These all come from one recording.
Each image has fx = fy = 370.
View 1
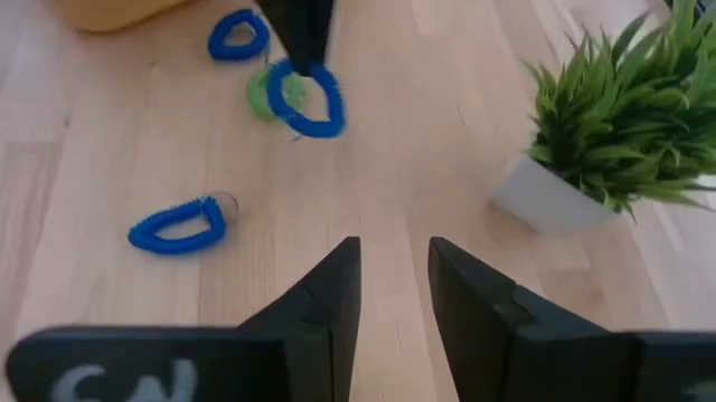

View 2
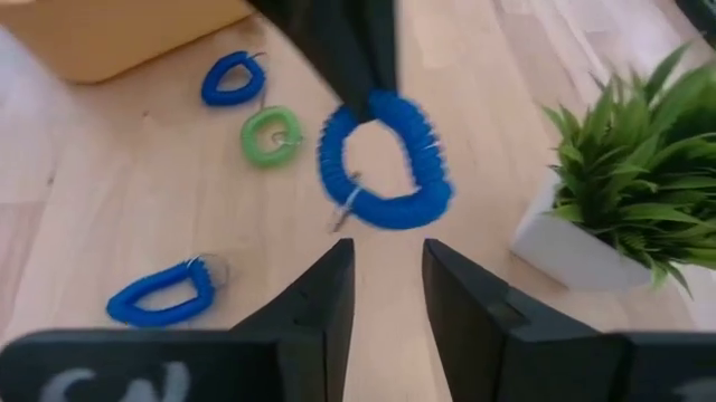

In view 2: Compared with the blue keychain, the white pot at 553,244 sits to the right in the photo.
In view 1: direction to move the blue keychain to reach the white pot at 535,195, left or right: right
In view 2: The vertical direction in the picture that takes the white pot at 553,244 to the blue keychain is down.
